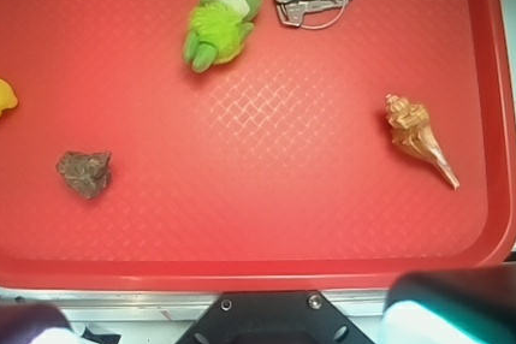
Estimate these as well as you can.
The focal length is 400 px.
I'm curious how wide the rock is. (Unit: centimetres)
Probably around 3.2 cm.
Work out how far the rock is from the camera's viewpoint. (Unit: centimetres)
Roughly 25.7 cm from the viewpoint.
